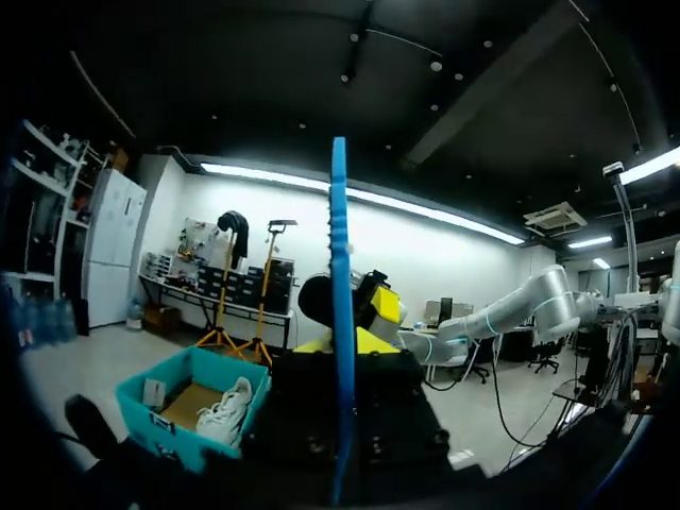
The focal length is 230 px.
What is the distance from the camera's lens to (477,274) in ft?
11.55

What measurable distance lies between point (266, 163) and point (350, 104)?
1.44m

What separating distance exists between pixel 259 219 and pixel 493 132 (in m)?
3.49

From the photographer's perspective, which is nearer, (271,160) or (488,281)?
(271,160)

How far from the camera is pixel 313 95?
2.30m

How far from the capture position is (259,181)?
123.24 inches

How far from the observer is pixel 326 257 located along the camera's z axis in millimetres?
3162

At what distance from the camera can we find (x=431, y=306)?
3.37m

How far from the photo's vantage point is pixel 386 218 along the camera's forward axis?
339.3 cm

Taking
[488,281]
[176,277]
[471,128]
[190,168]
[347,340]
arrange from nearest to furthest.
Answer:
[347,340]
[471,128]
[176,277]
[190,168]
[488,281]

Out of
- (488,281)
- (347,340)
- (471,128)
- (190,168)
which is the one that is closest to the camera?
(347,340)

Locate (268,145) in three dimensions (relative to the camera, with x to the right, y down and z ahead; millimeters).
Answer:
(-1167, -1590, 2988)

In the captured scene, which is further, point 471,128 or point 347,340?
point 471,128

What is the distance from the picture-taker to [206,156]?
2.73 metres

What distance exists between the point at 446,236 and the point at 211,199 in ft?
12.80

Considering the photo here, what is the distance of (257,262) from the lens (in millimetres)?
2975

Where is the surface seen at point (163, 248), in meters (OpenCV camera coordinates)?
(-2.869, -0.029, 2.661)

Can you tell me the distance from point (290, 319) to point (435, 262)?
93.31 inches

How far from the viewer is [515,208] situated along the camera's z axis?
3545 millimetres

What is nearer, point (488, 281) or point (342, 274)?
point (342, 274)

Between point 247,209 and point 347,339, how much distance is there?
336.7cm

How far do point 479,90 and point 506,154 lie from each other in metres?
1.54

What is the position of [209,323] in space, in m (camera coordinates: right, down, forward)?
(-1.885, 1.025, 2.581)
